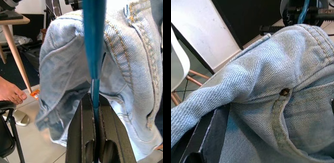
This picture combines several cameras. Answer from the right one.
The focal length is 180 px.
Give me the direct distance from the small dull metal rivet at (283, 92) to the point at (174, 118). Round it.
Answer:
6 centimeters
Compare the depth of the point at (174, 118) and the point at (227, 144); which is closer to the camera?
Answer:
The point at (174, 118)
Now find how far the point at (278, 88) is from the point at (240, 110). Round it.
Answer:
3 centimeters
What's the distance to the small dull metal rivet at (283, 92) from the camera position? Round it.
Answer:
11 centimeters
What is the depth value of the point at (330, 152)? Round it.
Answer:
13 centimeters
